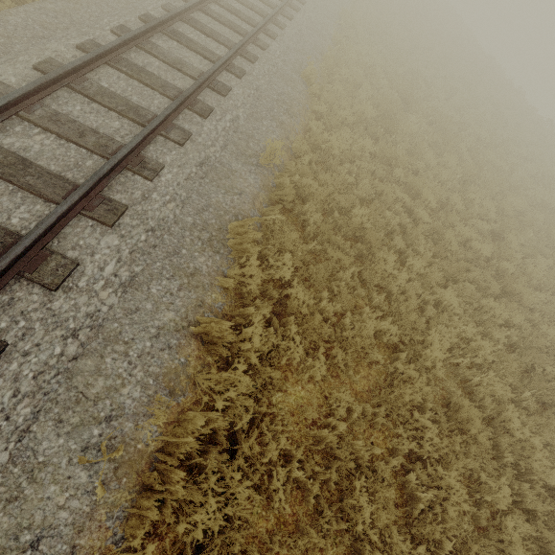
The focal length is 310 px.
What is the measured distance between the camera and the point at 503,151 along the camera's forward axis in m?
13.2

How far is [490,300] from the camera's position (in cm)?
694

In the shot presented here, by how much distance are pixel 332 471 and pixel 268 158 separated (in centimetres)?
549

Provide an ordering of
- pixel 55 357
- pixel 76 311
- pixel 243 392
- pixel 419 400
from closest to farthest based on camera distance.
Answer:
pixel 55 357, pixel 76 311, pixel 243 392, pixel 419 400

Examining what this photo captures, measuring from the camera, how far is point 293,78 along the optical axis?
8950 mm

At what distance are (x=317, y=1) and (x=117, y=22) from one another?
1091 centimetres

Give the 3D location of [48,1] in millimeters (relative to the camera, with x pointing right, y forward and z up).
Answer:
(-4600, 6354, 5536)

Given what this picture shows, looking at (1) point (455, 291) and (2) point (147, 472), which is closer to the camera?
(2) point (147, 472)

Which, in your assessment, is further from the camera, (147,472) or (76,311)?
(76,311)

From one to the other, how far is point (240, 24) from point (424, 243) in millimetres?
8133

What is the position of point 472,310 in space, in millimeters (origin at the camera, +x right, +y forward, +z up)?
(4596, 7161, -780)

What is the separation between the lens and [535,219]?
412 inches

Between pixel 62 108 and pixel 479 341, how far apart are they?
8417mm

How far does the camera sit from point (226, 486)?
3.33 m

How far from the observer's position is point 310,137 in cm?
851

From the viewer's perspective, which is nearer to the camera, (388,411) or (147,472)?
(147,472)

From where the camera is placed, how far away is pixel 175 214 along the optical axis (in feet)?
15.6

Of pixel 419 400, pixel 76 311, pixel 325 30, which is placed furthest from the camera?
pixel 325 30

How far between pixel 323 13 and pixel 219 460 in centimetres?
1681

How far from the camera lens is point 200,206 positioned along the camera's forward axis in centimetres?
507

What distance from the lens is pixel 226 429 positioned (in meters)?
3.99
